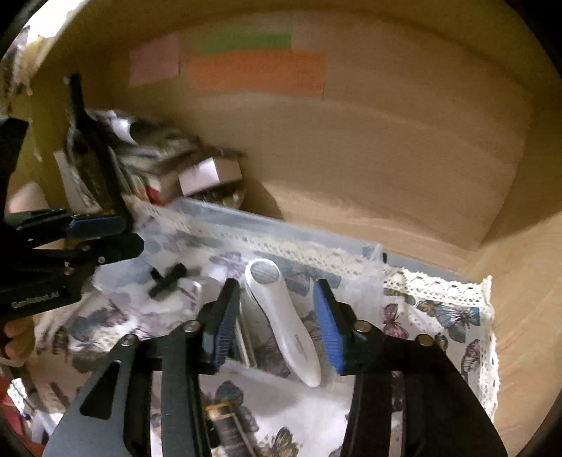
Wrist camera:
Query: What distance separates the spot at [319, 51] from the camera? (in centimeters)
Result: 19.3 cm from the camera.
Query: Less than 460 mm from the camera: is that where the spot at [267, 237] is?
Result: yes
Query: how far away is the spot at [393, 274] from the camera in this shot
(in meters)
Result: 0.264 m.
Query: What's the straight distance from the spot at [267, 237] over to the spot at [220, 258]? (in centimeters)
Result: Around 7.1 cm, point to point.
